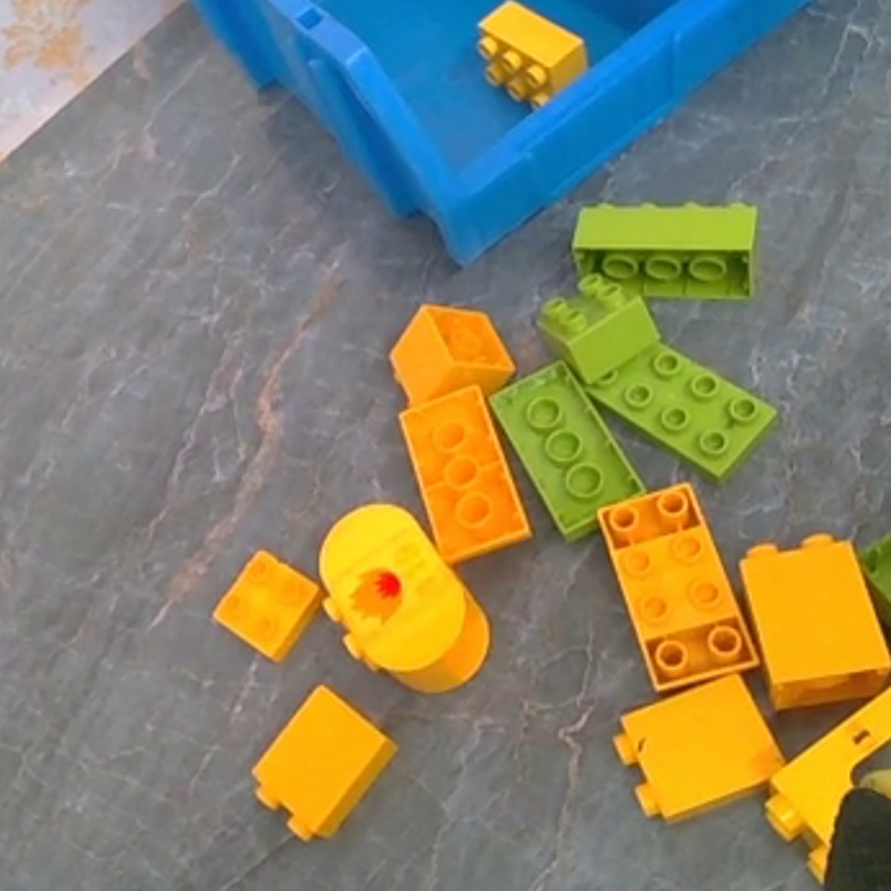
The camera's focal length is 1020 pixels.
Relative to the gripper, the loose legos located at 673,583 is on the right.
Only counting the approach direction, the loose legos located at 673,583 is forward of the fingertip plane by 0.201 meters.
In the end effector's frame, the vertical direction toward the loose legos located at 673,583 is down.
